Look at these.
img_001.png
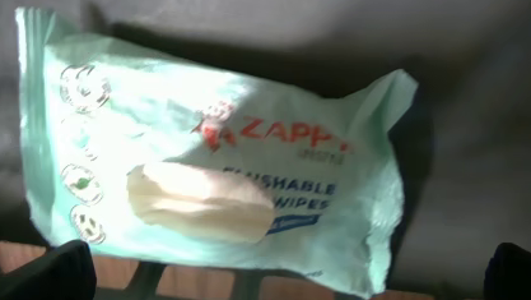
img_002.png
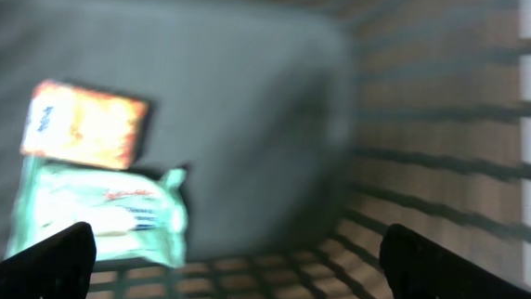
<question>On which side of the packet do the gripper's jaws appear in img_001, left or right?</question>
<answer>right</answer>
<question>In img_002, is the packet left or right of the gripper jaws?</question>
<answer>left</answer>
